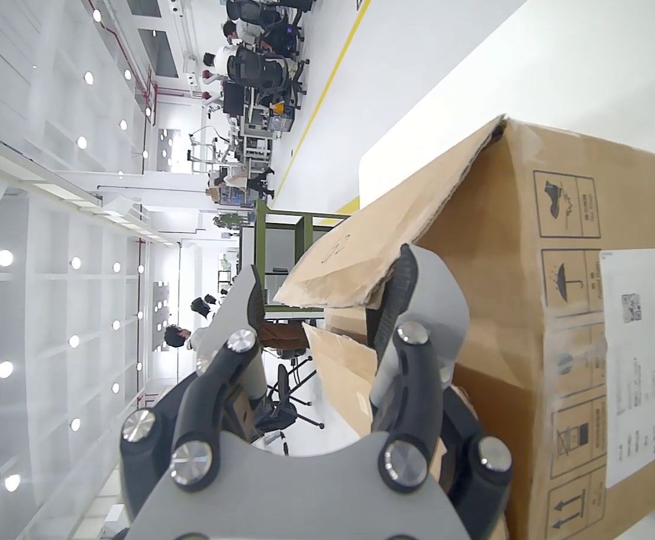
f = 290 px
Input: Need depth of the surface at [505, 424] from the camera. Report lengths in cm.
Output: 14.2 centimeters or so.
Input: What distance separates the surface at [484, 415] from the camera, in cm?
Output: Depth: 15.5 centimeters.
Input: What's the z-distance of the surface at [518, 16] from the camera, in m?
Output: About 0.270 meters.
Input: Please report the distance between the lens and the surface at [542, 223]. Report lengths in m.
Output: Looks like 0.131 meters.
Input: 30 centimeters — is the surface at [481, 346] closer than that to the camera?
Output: Yes.
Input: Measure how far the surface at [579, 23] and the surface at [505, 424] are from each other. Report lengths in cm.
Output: About 32.2 centimeters, straight-line.
